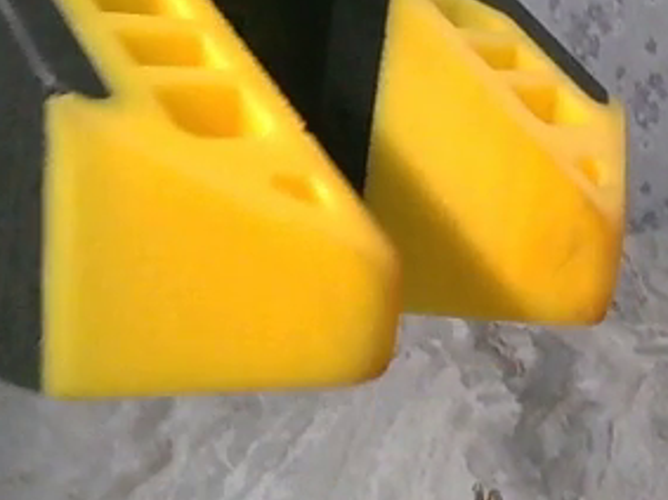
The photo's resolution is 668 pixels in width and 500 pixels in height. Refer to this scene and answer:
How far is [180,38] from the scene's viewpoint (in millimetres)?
114

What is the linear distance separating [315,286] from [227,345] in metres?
0.012

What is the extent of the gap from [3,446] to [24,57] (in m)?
0.551

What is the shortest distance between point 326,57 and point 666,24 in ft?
2.121

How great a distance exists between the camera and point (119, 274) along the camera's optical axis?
9.8cm

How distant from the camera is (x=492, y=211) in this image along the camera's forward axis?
0.438 ft

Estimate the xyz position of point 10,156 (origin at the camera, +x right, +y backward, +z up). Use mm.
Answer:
(-34, -106, 10)

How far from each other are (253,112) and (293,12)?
0.063 m

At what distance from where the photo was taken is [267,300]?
0.313 feet

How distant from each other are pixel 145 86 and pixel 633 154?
739 millimetres

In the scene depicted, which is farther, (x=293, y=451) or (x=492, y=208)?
(x=293, y=451)

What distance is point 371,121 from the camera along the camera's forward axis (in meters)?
0.158

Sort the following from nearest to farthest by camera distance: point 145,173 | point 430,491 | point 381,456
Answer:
1. point 145,173
2. point 430,491
3. point 381,456

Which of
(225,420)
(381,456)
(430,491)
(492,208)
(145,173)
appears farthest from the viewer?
(225,420)

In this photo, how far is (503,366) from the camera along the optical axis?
1.990 ft

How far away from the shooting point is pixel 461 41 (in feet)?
0.464

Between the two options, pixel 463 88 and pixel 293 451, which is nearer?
pixel 463 88

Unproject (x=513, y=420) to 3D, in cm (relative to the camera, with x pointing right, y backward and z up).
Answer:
(11.0, -55.5, -10.5)

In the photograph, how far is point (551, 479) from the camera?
1.653 feet

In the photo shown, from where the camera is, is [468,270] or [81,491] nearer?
[468,270]

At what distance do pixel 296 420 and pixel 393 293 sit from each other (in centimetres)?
50.3

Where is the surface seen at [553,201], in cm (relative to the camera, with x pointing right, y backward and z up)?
(3.0, -12.3, 0.7)

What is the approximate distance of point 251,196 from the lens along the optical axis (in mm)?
94
